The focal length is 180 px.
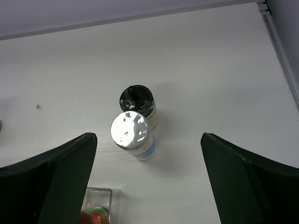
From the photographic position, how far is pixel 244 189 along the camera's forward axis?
8.2 cm

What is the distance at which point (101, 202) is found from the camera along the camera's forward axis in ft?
1.234

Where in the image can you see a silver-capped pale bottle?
(131,133)

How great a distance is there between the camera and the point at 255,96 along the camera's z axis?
411 millimetres

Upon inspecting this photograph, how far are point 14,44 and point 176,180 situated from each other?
632mm

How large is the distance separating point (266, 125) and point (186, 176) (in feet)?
0.660

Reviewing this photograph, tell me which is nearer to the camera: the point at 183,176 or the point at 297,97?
the point at 183,176

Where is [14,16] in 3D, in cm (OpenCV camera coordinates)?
(-41.5, -29.7, 56.8)

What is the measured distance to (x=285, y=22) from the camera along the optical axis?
0.485 m

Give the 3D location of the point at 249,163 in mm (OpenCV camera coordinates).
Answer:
(45, 23, 81)

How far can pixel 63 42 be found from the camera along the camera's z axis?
55.4 centimetres

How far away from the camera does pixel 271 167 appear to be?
0.074 metres

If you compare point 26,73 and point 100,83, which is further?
point 26,73

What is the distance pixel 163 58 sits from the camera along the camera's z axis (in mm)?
482

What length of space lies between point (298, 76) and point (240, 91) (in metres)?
0.152

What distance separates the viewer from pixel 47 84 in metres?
0.504

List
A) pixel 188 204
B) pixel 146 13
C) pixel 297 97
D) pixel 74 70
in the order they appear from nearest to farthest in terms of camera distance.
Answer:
pixel 188 204, pixel 297 97, pixel 74 70, pixel 146 13

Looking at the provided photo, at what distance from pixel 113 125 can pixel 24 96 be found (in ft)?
1.211
